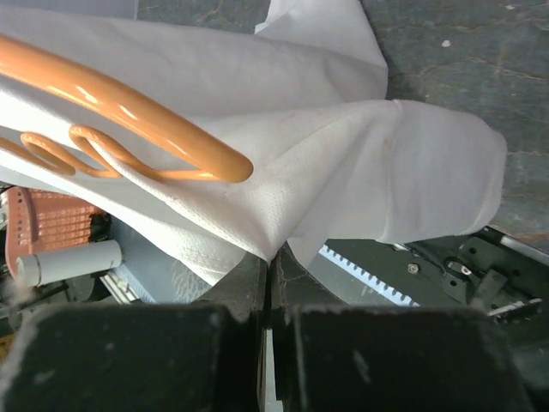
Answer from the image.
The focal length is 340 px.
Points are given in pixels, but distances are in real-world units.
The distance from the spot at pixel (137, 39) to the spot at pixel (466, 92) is 0.301 meters.
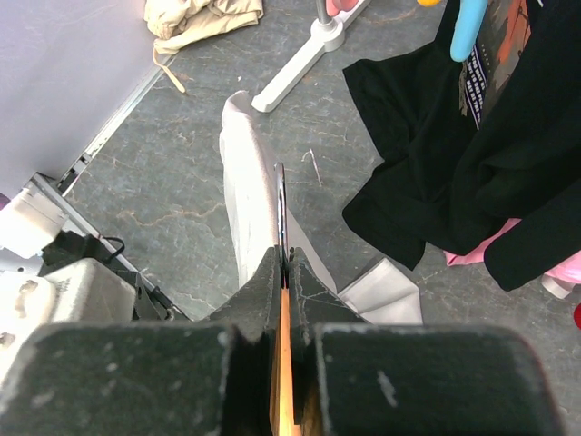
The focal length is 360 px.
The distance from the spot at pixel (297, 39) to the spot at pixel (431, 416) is 0.706 meters.
